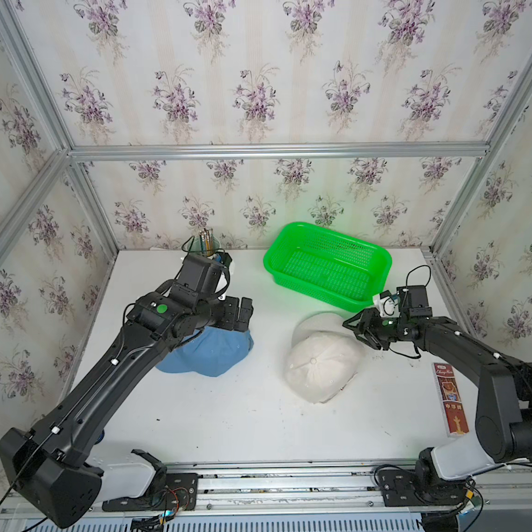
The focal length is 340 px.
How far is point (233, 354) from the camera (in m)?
0.884
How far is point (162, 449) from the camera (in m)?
0.861
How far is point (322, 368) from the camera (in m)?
0.796
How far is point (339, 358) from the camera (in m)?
0.813
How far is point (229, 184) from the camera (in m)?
1.081
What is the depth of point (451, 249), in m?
1.206
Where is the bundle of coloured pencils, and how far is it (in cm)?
(206, 236), 102.2 cm
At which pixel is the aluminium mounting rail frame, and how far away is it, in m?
(245, 509), 0.731 m
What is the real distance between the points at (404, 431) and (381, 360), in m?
0.191
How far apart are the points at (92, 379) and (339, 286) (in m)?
0.836
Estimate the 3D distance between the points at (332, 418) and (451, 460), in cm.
30.0
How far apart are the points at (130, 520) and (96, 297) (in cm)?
68.4
